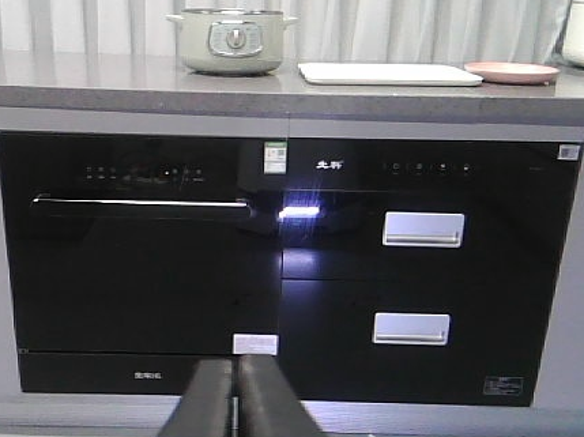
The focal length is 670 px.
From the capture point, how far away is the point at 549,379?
1594 mm

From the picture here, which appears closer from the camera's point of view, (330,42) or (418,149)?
(418,149)

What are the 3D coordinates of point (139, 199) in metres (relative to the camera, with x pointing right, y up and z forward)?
(-0.315, 0.040, 1.373)

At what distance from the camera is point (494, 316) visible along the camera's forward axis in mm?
1530

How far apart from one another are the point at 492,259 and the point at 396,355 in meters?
0.299

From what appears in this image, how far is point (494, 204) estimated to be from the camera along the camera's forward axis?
4.723ft

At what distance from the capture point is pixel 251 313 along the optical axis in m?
1.483

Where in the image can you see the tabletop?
(85, 68)

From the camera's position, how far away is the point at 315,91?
1.355 m

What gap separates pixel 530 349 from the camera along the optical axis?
156.3cm

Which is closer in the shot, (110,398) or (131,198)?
(131,198)

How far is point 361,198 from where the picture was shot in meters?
1.413

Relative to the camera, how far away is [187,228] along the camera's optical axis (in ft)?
4.589

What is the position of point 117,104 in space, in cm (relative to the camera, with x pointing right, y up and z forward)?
(-34.0, 22.4, 130.1)

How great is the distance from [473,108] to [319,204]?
0.349 meters

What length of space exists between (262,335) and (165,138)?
49.2 centimetres

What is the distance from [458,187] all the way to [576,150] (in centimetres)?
23.6

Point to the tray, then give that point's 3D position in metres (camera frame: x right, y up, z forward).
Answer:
[390,71], at (0.223, 0.338, 1.593)

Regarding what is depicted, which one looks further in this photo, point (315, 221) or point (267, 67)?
point (267, 67)
